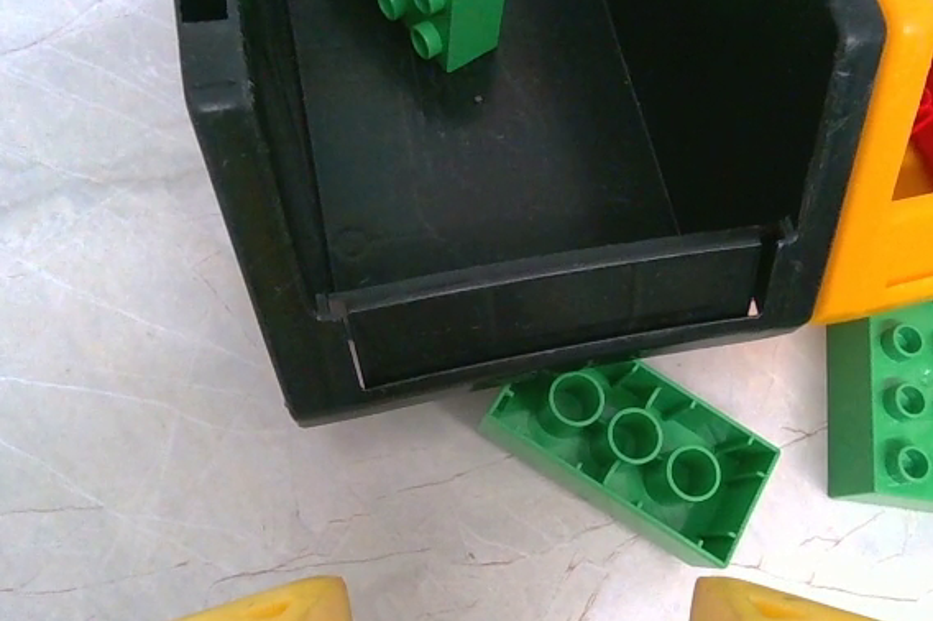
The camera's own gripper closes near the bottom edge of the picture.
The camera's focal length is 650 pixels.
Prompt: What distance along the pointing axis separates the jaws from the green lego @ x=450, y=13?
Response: Something like 12.4 centimetres.

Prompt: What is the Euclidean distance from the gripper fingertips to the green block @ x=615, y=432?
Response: Around 6.9 centimetres, I'd say.

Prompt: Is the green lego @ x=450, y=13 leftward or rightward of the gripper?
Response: Hmm, left.

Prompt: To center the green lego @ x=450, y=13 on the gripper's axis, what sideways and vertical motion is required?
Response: Go 1.8 centimetres left and 8.3 centimetres up.

